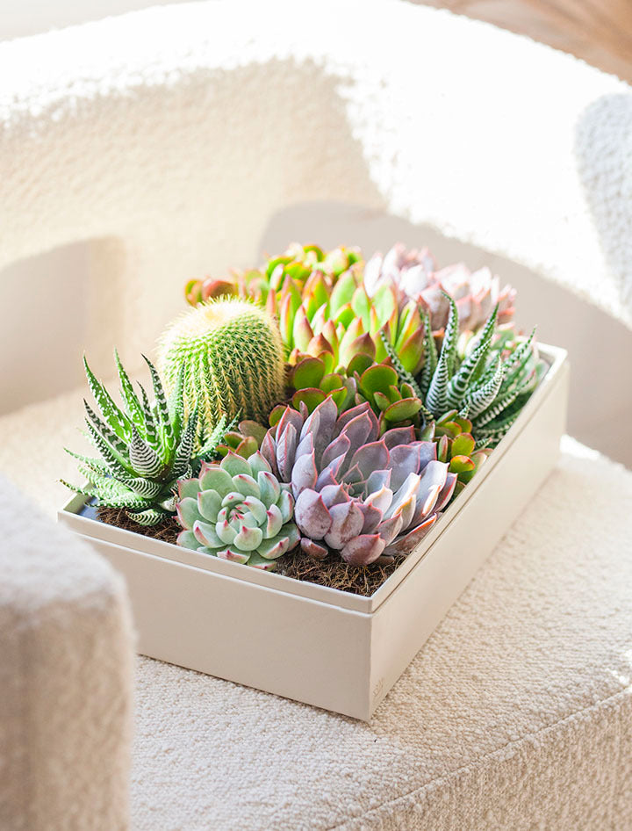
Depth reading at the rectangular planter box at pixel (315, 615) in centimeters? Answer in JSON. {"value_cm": 86.1}
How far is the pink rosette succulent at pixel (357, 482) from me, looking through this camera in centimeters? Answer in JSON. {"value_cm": 90.6}
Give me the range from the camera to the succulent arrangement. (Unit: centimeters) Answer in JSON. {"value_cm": 97.6}
